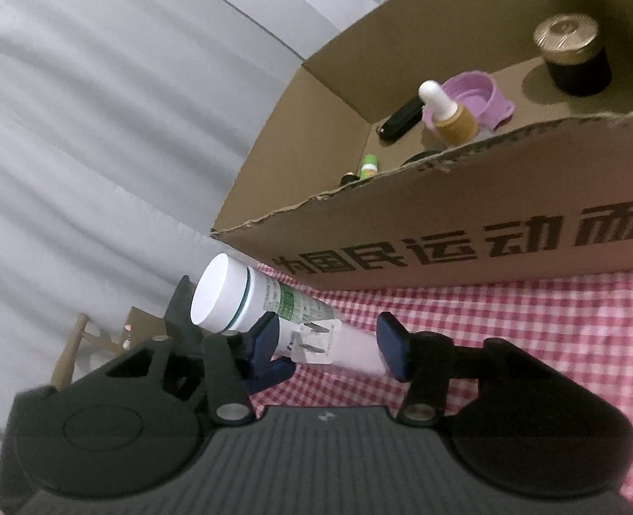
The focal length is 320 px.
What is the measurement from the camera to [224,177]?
46.28 inches

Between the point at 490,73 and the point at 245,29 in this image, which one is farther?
the point at 245,29

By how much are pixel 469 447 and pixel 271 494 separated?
0.034 meters

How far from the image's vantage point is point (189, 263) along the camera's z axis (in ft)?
3.456

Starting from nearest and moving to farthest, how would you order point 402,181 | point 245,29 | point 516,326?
point 402,181 < point 516,326 < point 245,29

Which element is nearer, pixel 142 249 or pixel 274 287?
pixel 274 287

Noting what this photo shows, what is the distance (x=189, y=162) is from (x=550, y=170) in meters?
1.205

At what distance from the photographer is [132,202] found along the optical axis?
0.922 m

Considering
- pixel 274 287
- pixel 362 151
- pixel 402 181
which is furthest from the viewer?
pixel 362 151

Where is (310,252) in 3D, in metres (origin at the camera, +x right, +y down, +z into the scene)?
(-0.004, -0.003, 0.190)

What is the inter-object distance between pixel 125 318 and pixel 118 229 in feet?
1.059

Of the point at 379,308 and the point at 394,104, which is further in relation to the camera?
the point at 394,104

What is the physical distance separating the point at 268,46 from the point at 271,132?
1298 millimetres

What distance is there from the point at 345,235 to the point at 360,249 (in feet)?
0.052

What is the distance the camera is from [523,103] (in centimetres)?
18.9

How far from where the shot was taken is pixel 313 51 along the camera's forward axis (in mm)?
1247

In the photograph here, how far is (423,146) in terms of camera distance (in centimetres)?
26.1

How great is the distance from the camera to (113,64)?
2.771 feet

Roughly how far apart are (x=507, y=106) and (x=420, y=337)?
0.210 metres

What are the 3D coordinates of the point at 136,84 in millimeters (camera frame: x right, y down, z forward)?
(-685, -643, 917)

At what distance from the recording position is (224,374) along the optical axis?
7.3 centimetres

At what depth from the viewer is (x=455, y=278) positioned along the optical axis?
170 millimetres

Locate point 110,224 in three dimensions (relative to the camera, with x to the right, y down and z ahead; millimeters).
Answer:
(-699, -106, 902)
